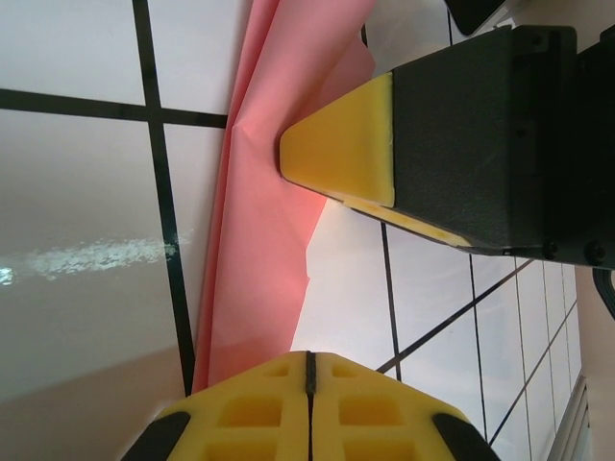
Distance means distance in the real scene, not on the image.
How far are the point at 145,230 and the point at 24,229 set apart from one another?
0.024 m

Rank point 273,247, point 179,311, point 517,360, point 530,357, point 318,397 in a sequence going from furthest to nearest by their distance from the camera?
point 530,357 > point 517,360 > point 273,247 > point 179,311 > point 318,397

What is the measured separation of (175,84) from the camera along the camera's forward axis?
98mm

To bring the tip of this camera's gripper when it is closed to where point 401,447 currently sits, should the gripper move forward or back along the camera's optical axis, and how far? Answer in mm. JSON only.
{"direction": "back", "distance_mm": 35}

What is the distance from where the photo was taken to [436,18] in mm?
221

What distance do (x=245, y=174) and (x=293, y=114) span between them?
3.2 centimetres

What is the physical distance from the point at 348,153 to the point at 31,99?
0.238ft

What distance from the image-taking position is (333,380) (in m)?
0.075

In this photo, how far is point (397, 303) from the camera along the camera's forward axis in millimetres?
175

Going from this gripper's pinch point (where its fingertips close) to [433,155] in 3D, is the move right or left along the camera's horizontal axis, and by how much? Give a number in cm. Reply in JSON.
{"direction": "right", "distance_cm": 3.2}

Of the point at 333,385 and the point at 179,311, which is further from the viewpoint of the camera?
the point at 179,311

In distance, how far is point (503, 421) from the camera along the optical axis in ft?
0.911

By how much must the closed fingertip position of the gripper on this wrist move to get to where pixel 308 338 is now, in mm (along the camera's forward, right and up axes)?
(37, 0, -2)

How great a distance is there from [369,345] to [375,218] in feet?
0.173

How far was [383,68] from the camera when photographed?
0.175 metres

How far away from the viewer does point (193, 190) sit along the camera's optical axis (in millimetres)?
101

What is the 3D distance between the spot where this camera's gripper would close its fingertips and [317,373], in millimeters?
16

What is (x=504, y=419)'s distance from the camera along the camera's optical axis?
28.2cm

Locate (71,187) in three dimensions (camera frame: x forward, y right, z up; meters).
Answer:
(0.080, -0.050, 0.010)

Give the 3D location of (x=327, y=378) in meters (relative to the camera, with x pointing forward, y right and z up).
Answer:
(0.076, 0.004, -0.029)

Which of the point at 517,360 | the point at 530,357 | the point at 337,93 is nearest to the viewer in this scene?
the point at 337,93

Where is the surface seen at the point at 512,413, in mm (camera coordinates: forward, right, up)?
(296, 163, -142)

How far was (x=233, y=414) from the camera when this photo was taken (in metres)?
0.072

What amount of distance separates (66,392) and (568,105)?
142 millimetres

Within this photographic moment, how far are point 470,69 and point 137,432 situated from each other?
12.1 centimetres

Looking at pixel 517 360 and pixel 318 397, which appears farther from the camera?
pixel 517 360

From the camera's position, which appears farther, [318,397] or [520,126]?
[520,126]
